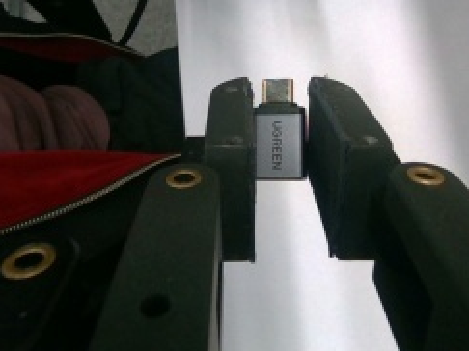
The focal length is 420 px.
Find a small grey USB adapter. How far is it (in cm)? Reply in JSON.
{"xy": [276, 114], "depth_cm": 9.6}
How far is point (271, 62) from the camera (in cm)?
34.5
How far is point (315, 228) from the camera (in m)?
0.300
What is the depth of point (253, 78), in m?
0.345
